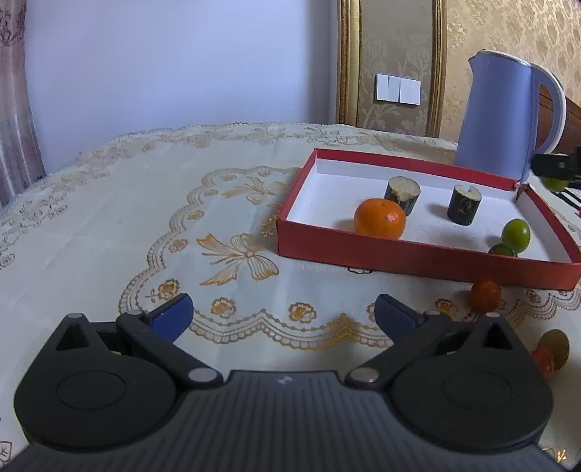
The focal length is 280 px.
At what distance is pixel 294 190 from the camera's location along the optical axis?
0.255 meters

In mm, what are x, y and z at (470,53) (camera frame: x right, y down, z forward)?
(733, -727, 747)

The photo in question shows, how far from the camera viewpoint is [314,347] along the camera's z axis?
15.3cm

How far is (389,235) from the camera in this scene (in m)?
0.215

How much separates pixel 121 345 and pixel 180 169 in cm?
35.1

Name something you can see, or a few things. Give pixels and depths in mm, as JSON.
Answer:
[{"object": "white floor", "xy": [430, 231], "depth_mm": 251}, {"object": "small orange fruit", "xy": [485, 295], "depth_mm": 157}, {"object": "orange tangerine", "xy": [380, 218], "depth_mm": 216}]

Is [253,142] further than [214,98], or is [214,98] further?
[214,98]

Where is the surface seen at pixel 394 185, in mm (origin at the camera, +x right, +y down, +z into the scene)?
(104, -50, 258)

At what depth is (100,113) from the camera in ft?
2.536

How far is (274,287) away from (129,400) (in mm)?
149

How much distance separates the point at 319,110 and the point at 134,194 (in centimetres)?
76.0

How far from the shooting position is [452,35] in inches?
27.92

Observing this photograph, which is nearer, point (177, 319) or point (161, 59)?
point (177, 319)

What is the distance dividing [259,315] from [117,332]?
0.100 meters

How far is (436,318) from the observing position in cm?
8.3

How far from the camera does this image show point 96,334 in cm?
7.0

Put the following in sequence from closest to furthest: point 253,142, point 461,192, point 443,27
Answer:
point 461,192 < point 253,142 < point 443,27

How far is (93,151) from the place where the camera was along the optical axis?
0.522 m
